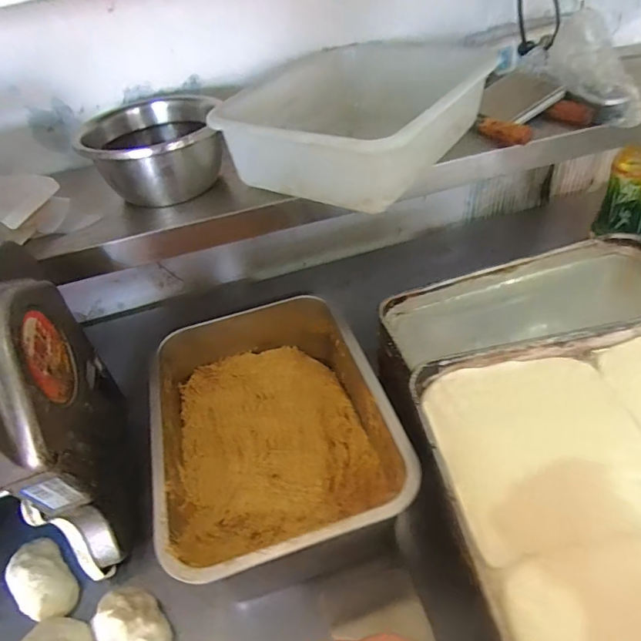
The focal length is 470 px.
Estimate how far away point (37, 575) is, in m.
0.53
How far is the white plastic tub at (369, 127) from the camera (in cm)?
64.3
